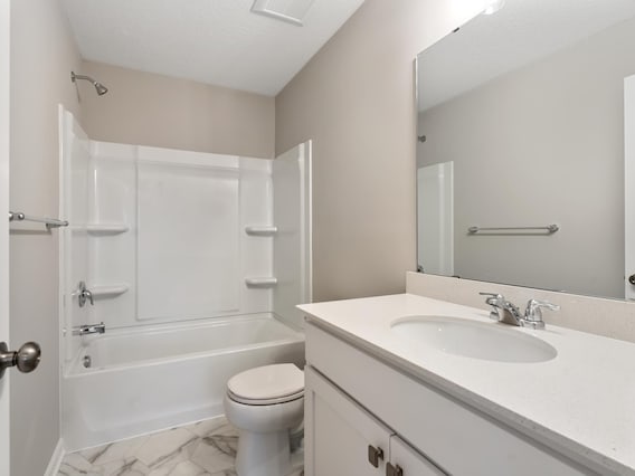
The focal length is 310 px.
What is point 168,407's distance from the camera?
177cm

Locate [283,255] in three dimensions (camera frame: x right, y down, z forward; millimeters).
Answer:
(-294, 144, 2564)

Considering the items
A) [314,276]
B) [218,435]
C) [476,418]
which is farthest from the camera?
[314,276]

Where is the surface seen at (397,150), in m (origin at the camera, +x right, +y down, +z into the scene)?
(0.38, -0.42, 1.51)

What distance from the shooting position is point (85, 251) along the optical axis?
6.61ft

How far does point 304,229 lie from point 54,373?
5.29 feet

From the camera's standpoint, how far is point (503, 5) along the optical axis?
1122mm

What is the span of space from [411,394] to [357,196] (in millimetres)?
1221

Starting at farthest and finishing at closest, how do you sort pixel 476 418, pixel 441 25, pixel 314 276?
1. pixel 314 276
2. pixel 441 25
3. pixel 476 418

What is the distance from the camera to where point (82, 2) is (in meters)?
1.59

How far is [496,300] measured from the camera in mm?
979

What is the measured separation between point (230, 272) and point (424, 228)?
177 centimetres

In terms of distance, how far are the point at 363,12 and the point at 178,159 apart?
163 cm

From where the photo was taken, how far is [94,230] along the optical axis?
2087 mm

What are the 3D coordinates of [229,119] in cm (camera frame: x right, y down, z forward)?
(-79, -106, 269)

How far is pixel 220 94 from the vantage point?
8.62 ft

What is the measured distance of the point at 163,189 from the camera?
237 cm

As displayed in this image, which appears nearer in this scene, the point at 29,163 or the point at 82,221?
the point at 29,163

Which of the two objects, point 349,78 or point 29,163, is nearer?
point 29,163

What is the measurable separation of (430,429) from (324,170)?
65.0 inches

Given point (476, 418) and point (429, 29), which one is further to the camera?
point (429, 29)

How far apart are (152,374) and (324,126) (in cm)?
186

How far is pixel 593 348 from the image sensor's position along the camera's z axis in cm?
77
